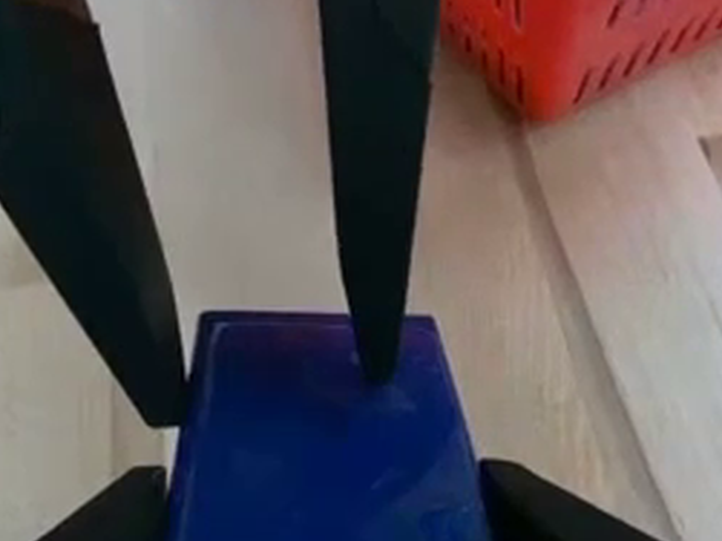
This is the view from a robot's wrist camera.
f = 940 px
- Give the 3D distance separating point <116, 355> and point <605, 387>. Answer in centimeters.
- 12 cm
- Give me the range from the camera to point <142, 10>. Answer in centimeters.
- 27 cm
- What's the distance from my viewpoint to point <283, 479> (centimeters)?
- 10 cm
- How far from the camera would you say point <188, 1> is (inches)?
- 11 in
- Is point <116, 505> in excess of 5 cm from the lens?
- Yes
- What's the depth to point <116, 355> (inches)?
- 4 in
